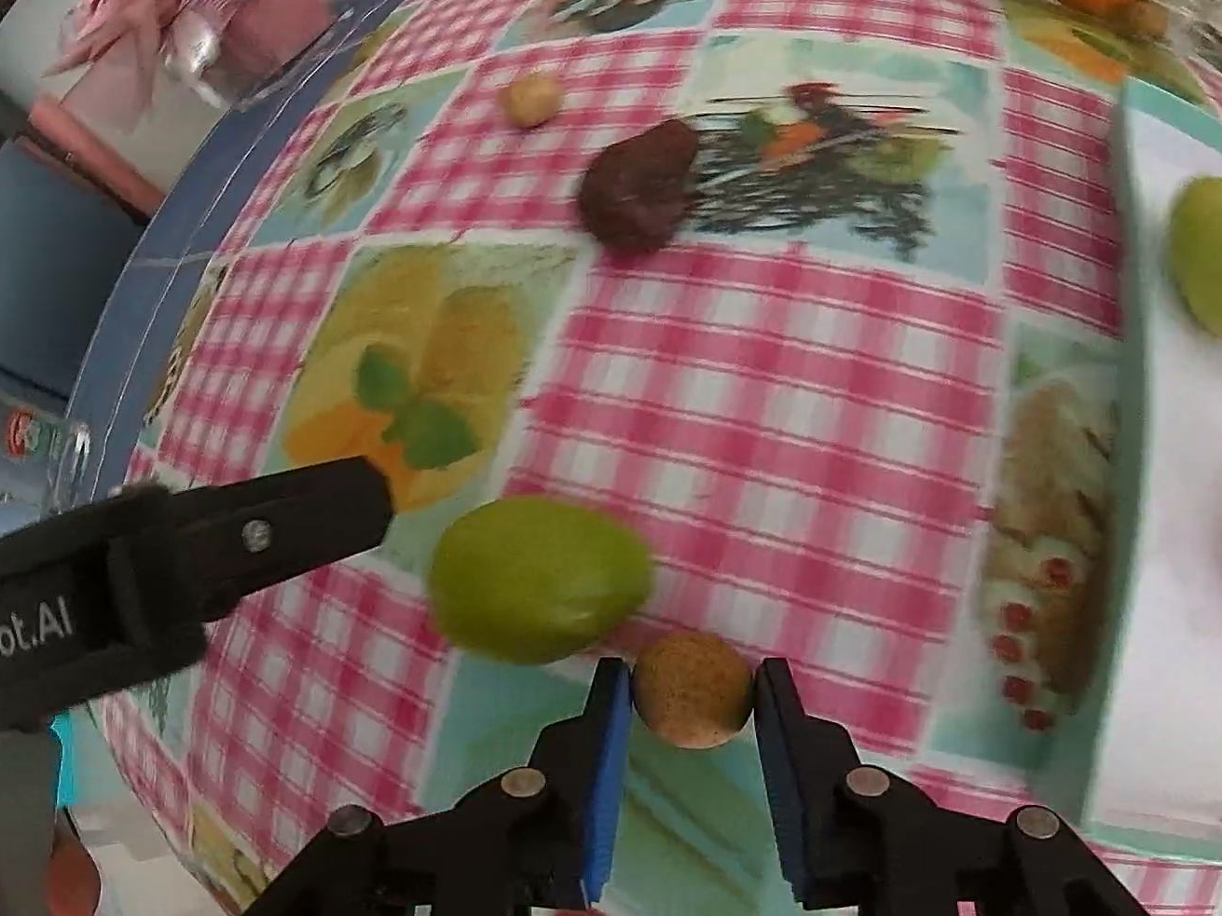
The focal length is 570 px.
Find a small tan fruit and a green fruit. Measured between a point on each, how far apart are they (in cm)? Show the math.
Small tan fruit: pixel (530, 100), depth ≈ 17.1 cm
Green fruit: pixel (530, 580), depth ≈ 11.6 cm
Gap in the image plane ≈ 18.0 cm
Depth gap = 17.1 − 11.6 = 5.5 cm
Distance = √(gap in the image plane² + depth gap²) = √(18.0² + 5.5²) = 18.8 cm
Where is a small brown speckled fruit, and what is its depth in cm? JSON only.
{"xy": [691, 685], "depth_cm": 11.0}
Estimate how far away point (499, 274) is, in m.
0.172
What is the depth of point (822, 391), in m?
0.141
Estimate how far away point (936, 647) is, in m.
0.124
